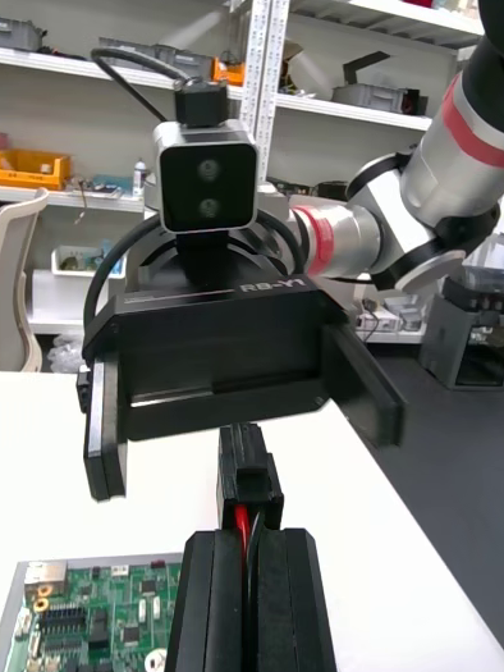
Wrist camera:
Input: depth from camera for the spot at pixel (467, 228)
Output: 419 mm
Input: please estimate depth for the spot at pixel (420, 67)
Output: 2909 mm
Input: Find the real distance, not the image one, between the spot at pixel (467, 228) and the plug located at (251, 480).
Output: 373 mm
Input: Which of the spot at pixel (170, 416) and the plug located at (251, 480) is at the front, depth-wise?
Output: the plug located at (251, 480)
